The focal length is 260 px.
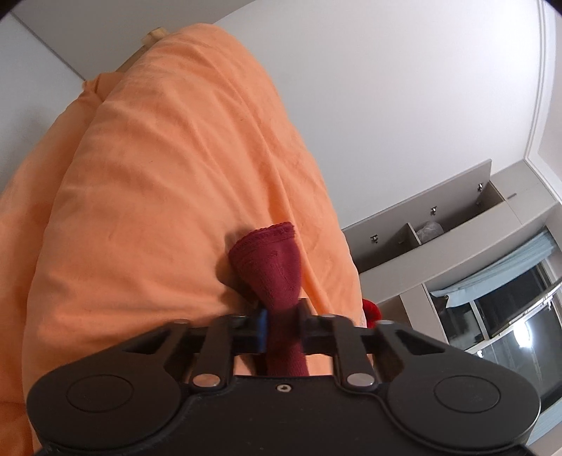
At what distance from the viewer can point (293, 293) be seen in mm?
134

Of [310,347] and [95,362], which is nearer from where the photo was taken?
[95,362]

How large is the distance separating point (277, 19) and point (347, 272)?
0.99m

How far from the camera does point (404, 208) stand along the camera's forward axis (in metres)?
1.86

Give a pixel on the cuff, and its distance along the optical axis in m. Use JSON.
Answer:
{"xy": [270, 255], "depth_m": 0.133}

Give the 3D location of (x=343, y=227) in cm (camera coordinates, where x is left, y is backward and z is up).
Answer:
(-42.3, -191.5, 12.1)

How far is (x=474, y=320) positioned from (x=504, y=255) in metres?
0.67

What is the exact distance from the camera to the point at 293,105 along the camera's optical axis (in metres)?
1.11

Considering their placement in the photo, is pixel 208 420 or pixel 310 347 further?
pixel 310 347

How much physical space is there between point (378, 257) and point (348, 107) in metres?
1.51

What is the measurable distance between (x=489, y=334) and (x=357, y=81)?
7.609 feet

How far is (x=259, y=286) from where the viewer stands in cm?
13.1

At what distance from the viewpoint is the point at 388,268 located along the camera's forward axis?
6.120 feet

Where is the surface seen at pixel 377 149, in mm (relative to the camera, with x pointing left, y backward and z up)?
(-532, -1400, 551)

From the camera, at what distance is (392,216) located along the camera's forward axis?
1.91 m

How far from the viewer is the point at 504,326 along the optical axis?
1.42 m

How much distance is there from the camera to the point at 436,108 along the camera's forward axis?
47.22 inches

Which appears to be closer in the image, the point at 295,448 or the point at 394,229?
the point at 295,448
